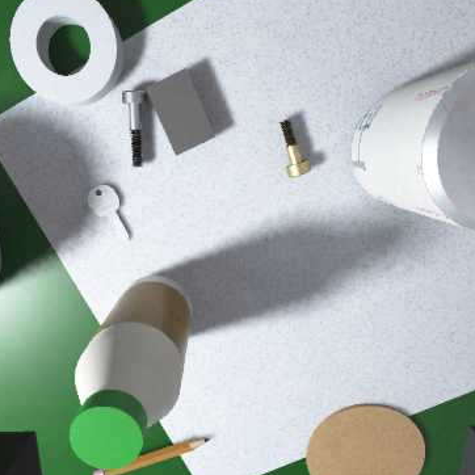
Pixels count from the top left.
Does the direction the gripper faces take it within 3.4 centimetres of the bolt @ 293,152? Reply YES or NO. NO
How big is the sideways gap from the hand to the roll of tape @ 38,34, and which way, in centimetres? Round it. left by 11
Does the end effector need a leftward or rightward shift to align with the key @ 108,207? left
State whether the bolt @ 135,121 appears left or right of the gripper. left
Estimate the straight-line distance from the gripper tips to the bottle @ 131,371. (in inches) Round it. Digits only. 4
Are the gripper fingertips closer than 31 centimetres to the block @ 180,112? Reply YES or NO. YES
